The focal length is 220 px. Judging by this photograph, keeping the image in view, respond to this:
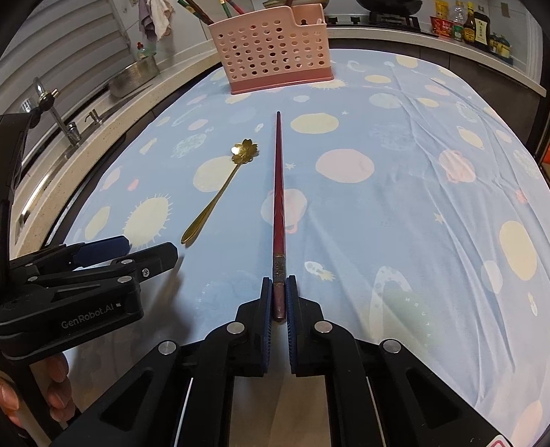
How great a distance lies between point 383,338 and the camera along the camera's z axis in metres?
0.095

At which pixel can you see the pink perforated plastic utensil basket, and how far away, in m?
[275, 50], 0.273 m

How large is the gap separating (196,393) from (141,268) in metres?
0.087

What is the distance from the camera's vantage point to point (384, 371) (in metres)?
0.054

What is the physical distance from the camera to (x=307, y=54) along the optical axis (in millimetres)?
276

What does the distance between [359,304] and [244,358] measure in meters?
0.072

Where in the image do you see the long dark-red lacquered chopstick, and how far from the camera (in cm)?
(278, 189), 16.7 cm

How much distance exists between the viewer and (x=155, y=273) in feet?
0.397

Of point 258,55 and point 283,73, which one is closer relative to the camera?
point 258,55

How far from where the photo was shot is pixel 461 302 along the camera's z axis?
9.0 cm

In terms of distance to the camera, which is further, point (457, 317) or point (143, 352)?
point (143, 352)

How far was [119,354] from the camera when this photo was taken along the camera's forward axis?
117 millimetres

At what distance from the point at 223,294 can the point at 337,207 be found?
96 millimetres

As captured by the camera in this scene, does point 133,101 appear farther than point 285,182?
Yes

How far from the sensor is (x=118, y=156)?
1.198ft

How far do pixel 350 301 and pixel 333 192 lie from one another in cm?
8.1

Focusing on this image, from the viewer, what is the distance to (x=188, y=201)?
193 mm

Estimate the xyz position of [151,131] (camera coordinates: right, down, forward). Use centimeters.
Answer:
(-23.3, -17.5, 34.5)

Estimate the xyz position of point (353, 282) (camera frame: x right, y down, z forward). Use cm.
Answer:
(4.5, 3.3, 11.8)
